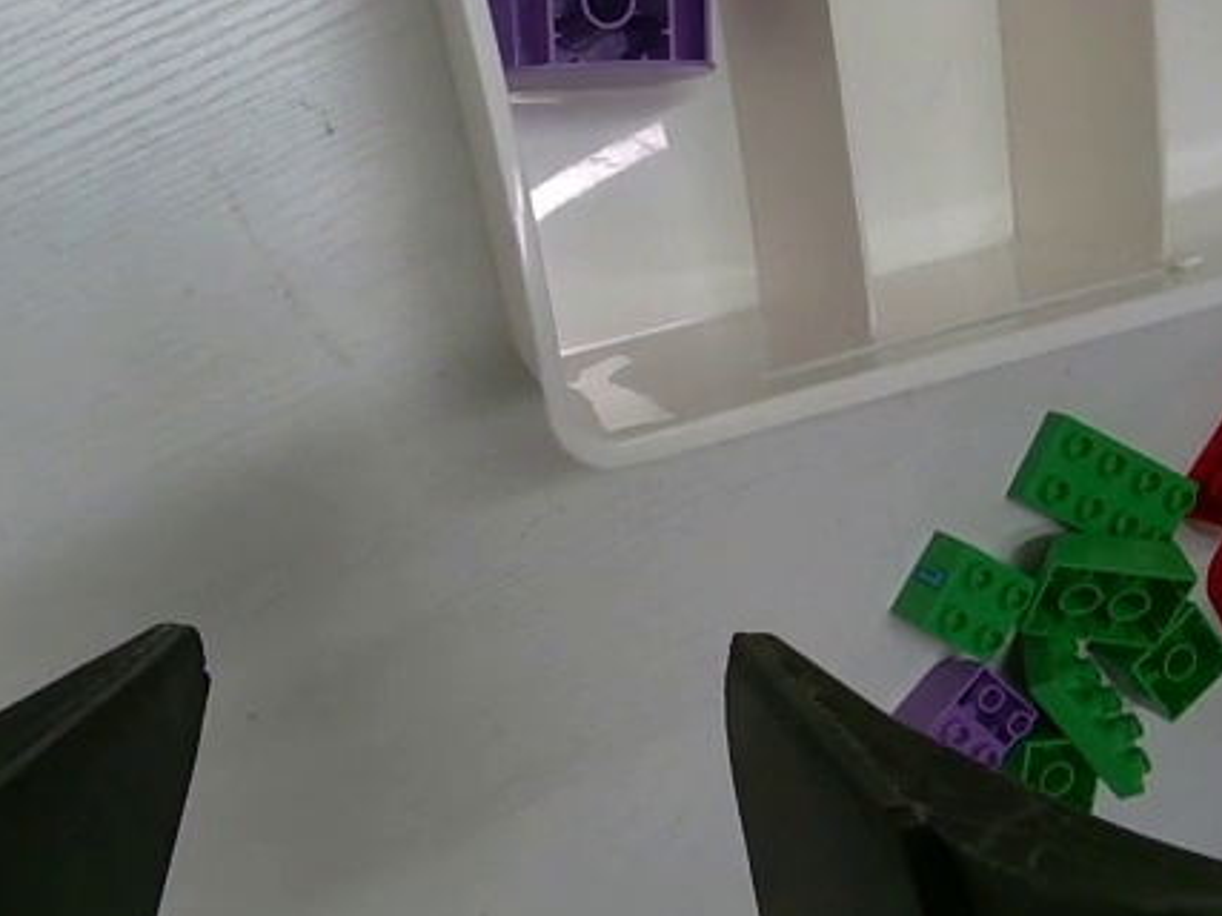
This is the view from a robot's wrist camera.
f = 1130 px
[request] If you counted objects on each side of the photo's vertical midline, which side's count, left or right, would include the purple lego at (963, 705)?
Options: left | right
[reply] right
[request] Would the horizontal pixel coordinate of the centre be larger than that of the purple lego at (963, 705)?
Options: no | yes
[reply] no
